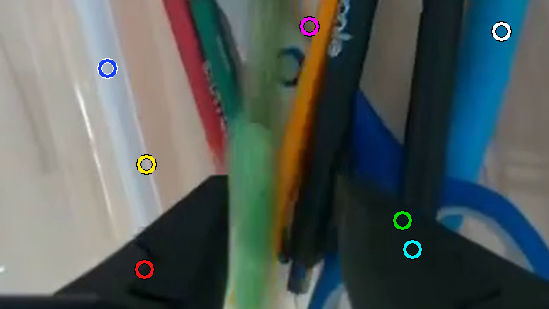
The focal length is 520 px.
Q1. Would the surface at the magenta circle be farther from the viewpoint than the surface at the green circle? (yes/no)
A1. yes

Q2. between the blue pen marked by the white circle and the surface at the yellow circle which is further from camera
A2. surface at the yellow circle

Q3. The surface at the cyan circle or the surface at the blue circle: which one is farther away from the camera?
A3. surface at the blue circle

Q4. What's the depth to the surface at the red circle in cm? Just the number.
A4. 6.6

